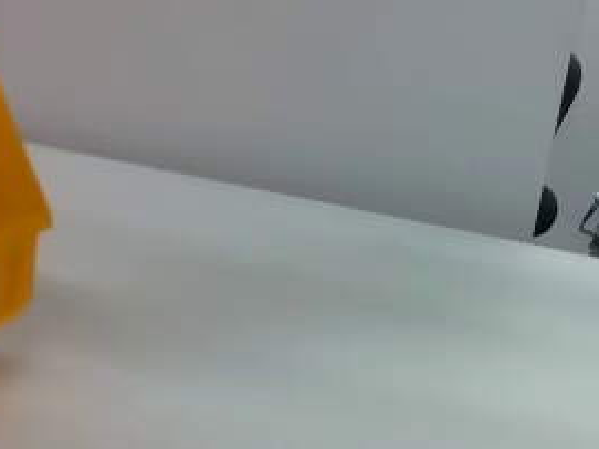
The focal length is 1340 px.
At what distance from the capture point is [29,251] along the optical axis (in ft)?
1.619

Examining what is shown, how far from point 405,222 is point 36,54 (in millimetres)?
252

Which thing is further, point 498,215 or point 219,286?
point 498,215

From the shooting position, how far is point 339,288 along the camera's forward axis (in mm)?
659

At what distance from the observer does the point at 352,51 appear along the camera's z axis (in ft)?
2.669

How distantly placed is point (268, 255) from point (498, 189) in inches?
7.54

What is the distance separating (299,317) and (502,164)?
0.252 m

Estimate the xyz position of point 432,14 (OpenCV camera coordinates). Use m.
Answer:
(0.078, -0.122, 0.799)

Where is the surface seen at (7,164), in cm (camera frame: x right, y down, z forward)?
(-10.4, -2.1, 49.3)

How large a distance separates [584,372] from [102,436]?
0.763 feet

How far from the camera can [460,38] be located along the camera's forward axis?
2.625ft

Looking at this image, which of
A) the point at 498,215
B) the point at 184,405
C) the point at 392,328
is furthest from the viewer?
the point at 498,215

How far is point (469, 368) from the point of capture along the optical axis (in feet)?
1.904

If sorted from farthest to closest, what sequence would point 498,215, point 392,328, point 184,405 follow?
point 498,215 → point 392,328 → point 184,405

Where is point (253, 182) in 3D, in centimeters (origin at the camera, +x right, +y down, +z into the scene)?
(-2.9, -2.6, 84.7)

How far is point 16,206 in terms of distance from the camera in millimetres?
494

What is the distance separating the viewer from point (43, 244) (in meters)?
0.661

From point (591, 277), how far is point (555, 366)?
152mm

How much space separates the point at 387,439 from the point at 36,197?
0.156m

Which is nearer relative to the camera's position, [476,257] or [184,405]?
[184,405]

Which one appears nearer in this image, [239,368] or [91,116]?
[239,368]

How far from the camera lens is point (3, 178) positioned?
0.493m

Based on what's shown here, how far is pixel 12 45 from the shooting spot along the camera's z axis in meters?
0.853
